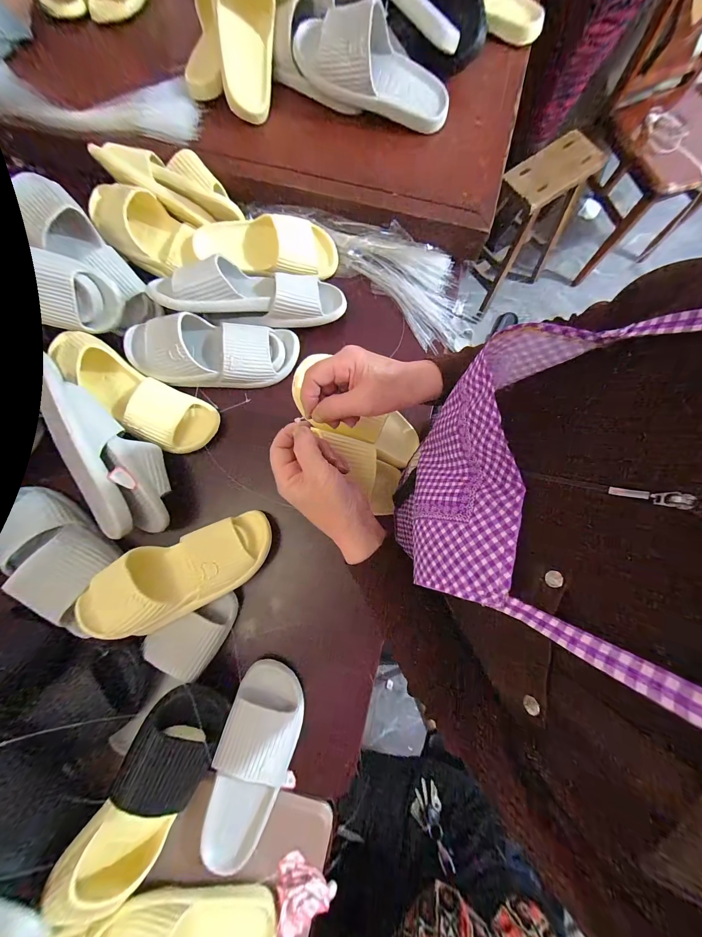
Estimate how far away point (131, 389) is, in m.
0.479
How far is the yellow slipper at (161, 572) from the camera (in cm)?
44.8
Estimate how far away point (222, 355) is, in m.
0.482
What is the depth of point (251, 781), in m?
0.406
